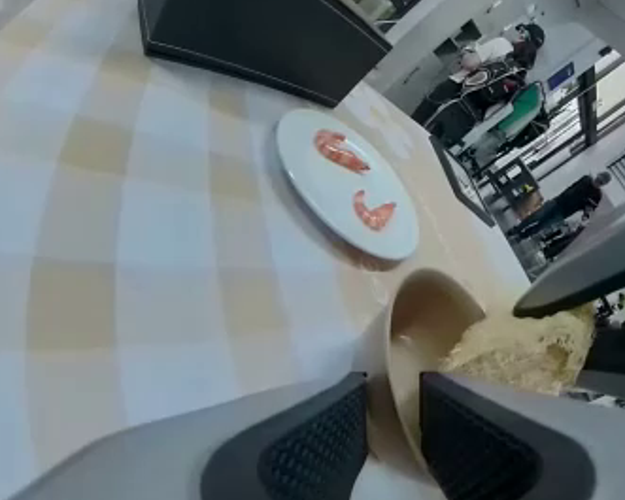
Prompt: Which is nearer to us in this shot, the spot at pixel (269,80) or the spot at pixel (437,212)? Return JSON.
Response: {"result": "spot at pixel (269,80)"}

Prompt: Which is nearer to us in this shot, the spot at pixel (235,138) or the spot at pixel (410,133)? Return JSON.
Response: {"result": "spot at pixel (235,138)"}

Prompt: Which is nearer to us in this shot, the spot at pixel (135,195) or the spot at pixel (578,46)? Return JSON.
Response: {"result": "spot at pixel (135,195)"}

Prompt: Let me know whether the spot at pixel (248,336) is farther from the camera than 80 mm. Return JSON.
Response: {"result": true}

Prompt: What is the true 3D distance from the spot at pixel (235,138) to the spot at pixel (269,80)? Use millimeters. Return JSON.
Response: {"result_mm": 90}

